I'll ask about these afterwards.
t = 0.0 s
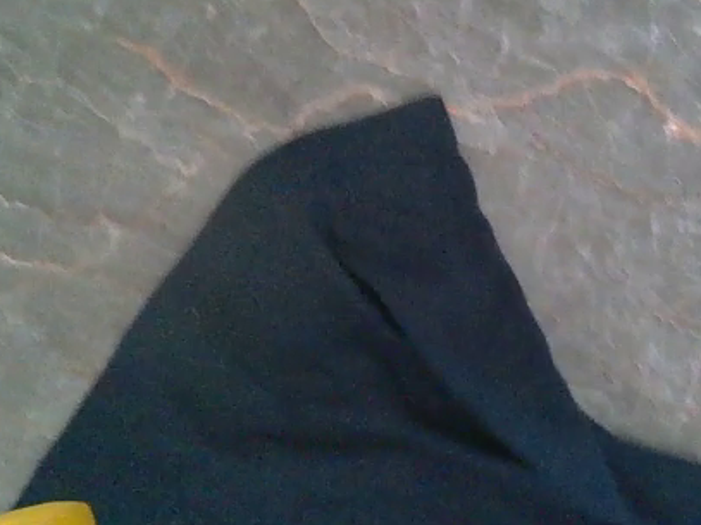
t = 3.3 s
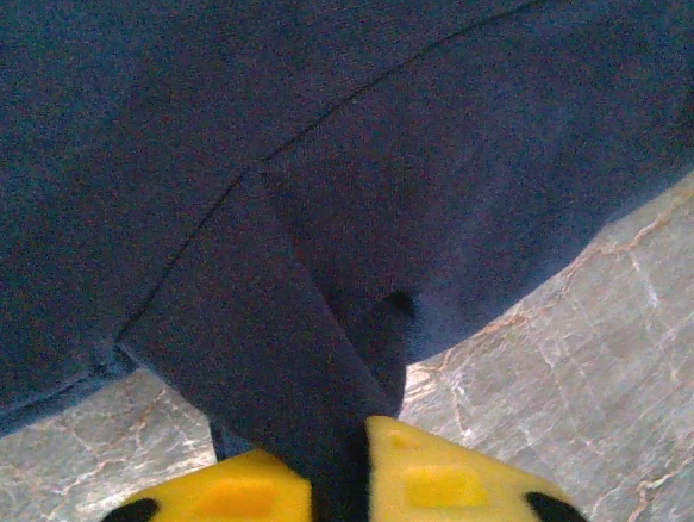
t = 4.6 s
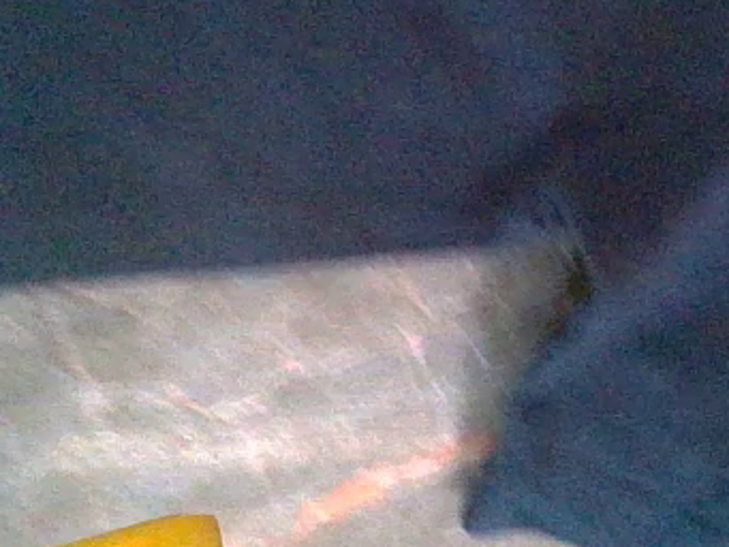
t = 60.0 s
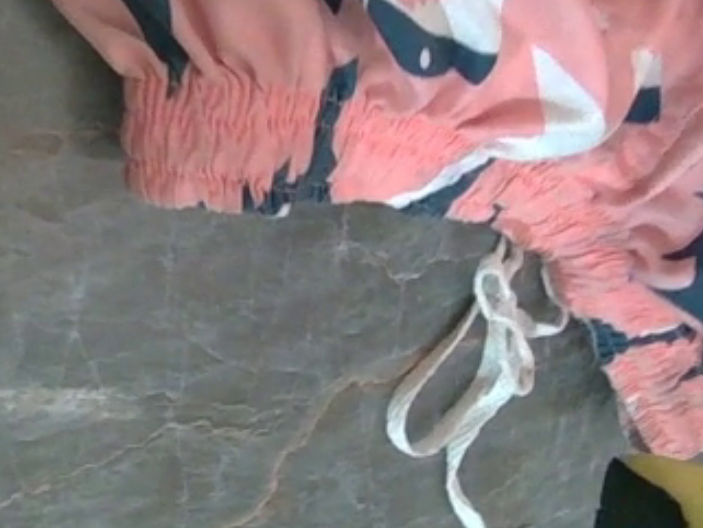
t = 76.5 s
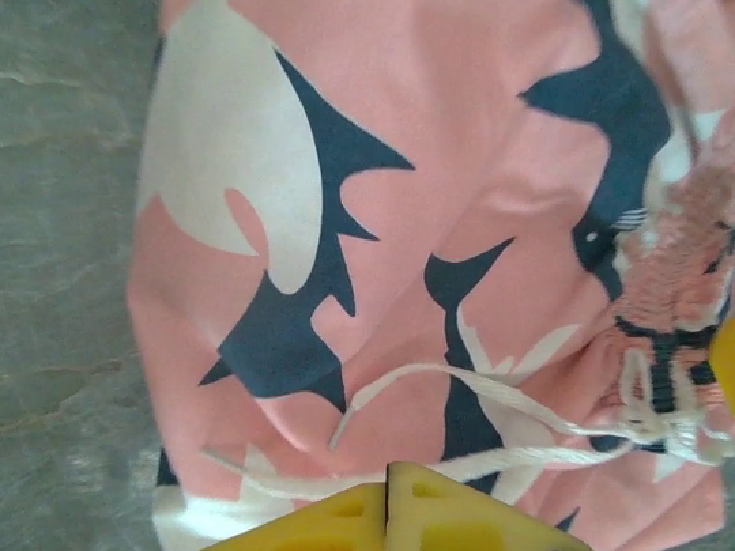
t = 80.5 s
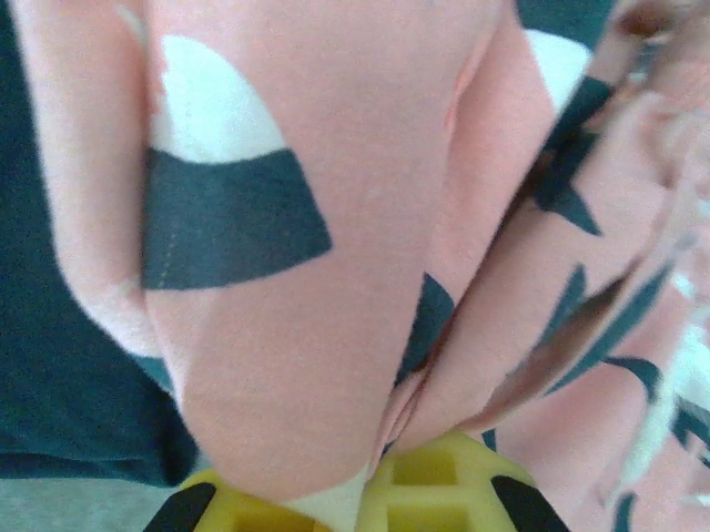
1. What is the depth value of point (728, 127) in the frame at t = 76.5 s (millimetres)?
about 175 millimetres
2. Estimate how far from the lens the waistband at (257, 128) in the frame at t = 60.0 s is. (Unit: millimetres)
about 162 millimetres
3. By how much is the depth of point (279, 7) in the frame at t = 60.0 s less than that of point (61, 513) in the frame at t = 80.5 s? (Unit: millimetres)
117 millimetres
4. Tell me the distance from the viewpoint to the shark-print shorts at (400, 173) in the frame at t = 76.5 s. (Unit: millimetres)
about 139 millimetres
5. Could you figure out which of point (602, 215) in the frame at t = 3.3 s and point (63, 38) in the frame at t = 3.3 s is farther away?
point (602, 215) in the frame at t = 3.3 s
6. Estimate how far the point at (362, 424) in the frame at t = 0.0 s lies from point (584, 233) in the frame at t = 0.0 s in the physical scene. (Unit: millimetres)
about 117 millimetres
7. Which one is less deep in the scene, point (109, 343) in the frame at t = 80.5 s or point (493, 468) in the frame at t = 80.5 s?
point (493, 468) in the frame at t = 80.5 s
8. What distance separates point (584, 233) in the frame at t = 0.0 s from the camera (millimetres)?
about 268 millimetres
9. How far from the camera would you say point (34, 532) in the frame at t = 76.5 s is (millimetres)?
about 193 millimetres
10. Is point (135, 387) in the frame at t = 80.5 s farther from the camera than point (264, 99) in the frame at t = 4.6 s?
yes
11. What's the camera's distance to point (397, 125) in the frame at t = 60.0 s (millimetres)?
about 184 millimetres
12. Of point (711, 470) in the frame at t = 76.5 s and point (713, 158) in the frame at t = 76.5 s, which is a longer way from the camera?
point (711, 470) in the frame at t = 76.5 s
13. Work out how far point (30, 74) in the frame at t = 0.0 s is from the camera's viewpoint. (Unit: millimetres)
about 279 millimetres
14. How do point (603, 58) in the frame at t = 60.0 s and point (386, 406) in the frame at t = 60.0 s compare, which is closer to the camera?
point (603, 58) in the frame at t = 60.0 s
